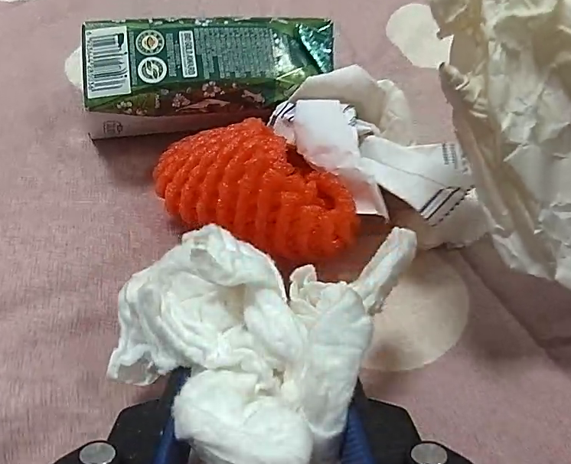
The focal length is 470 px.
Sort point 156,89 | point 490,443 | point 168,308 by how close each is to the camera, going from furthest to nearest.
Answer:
1. point 156,89
2. point 490,443
3. point 168,308

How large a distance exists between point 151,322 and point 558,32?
0.453 ft

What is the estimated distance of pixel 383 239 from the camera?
7.82 inches

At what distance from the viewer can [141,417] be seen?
88mm

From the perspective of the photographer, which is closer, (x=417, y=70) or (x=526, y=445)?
(x=526, y=445)

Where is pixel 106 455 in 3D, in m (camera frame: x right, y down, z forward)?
(-0.032, 0.040, 0.073)

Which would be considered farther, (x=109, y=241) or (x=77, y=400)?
(x=109, y=241)

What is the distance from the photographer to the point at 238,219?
16.8cm

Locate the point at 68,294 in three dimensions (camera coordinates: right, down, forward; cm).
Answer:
(-7.7, 2.2, 15.3)

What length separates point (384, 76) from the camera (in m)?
0.26

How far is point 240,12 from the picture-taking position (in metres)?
0.29

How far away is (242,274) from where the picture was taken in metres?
0.12

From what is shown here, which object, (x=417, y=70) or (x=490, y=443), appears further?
(x=417, y=70)

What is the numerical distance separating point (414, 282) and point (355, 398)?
0.10m

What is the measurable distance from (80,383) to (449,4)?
0.511 ft

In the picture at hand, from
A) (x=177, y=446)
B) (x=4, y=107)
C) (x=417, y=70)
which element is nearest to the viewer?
(x=177, y=446)

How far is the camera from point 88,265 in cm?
16.4

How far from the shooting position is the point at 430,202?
6.59 inches

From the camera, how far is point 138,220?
0.610 feet

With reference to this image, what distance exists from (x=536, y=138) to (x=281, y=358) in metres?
0.09

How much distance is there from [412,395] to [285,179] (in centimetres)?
8.7

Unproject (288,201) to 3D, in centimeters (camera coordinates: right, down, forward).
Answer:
(0.1, -1.1, 16.4)

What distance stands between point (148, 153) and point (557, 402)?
20.1cm
